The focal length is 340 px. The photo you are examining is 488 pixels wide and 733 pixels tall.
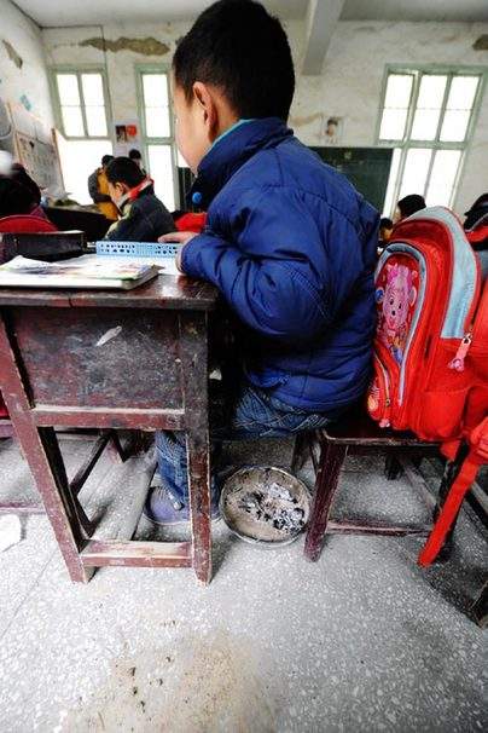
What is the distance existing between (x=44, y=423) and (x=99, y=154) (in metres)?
7.25

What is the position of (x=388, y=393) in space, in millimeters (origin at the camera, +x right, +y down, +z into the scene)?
(352, 66, 830)

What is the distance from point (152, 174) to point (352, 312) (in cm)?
688

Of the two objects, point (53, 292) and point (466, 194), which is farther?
point (466, 194)

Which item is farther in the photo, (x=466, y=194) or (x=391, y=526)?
(x=466, y=194)

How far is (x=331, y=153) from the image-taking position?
19.4 ft

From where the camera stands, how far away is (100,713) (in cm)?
76

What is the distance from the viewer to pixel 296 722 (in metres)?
0.76

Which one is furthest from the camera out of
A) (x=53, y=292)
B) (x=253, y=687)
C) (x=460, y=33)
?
(x=460, y=33)

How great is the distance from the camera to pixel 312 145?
589 cm

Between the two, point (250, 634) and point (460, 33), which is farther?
point (460, 33)

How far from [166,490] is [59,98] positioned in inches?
295

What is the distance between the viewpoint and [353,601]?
3.29ft

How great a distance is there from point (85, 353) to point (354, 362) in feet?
2.02

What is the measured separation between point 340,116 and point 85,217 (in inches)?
192

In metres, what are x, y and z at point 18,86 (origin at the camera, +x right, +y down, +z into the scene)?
(-3.27, -4.06, 4.94)

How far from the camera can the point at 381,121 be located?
5805 mm

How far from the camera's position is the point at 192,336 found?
2.14ft

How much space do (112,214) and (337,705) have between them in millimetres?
5170

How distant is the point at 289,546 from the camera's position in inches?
45.4

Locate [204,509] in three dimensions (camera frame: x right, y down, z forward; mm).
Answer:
(-102, 371, 883)

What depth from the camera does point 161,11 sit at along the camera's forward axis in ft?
17.0

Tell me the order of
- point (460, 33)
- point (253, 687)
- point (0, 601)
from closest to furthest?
point (253, 687), point (0, 601), point (460, 33)
